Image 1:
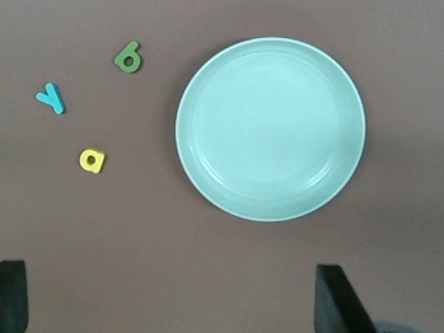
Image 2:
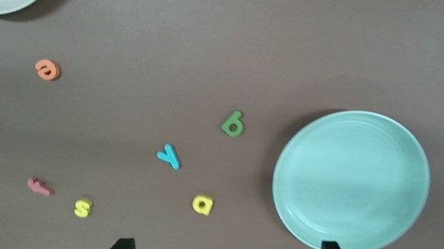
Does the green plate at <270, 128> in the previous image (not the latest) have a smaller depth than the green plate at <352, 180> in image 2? Nope
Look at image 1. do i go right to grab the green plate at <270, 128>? Yep
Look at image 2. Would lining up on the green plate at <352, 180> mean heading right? Yep
